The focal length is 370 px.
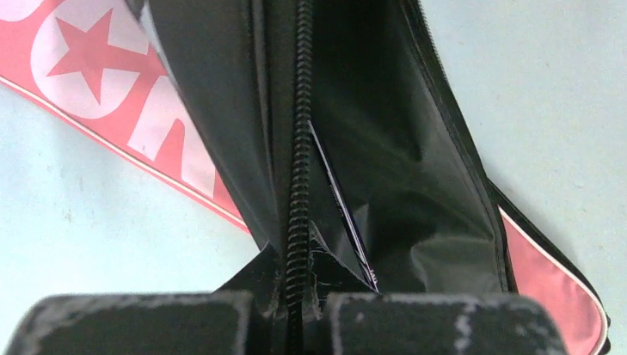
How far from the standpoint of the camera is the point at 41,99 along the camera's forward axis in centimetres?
30.0

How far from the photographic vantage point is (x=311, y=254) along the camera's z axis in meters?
0.103

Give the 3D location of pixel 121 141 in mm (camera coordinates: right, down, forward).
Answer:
(-159, -30, 300)

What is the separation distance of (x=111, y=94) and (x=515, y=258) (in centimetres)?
33.7

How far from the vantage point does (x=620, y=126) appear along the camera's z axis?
0.303m

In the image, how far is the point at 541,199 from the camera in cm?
30.4

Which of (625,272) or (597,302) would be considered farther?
(625,272)

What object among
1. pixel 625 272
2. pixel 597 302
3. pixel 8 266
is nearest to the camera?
pixel 597 302

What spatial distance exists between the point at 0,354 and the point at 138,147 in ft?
0.753

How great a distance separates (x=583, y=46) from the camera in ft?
1.006

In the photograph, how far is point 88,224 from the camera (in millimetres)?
319

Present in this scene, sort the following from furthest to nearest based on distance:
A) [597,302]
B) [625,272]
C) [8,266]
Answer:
[8,266]
[625,272]
[597,302]

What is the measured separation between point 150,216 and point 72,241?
2.96 inches

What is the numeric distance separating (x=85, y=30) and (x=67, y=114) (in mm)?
70

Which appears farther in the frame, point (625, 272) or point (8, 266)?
point (8, 266)

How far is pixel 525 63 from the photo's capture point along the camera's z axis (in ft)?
1.012

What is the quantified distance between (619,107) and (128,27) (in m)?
0.401

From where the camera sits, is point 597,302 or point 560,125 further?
point 560,125

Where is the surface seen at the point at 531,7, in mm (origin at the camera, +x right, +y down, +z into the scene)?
(180, -141, 310)

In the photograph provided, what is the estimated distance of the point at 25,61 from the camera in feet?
0.969

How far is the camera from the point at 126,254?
0.317 meters

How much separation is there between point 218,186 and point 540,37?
290 millimetres

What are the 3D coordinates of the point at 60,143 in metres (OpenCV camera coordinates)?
(-0.227, -0.030, 0.324)
